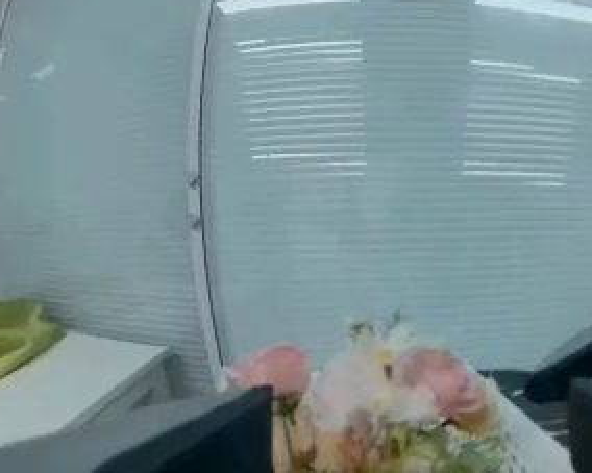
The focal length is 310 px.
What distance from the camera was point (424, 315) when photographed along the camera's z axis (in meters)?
0.692

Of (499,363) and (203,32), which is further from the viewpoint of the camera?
(203,32)

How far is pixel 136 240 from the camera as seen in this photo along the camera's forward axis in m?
0.882

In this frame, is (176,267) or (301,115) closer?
(301,115)

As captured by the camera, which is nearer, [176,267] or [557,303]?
[557,303]

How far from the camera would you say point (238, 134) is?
775 millimetres

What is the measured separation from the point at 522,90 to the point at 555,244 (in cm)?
38.8

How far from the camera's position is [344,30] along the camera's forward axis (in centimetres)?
67.0

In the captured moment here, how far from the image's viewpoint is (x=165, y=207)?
0.840 meters

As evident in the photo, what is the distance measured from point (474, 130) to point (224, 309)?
0.763 metres

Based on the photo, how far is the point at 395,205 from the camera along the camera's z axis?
2.239 ft

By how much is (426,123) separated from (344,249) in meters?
0.347

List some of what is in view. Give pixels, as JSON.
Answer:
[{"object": "flowers", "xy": [370, 438]}]

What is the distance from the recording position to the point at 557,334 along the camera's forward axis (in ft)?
1.920

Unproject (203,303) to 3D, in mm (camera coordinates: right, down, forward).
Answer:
(-241, 168, 832)

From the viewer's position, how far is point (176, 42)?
2.592 ft

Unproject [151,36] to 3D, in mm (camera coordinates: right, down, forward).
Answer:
(-432, -535, 813)

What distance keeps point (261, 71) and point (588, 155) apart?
2.715 ft
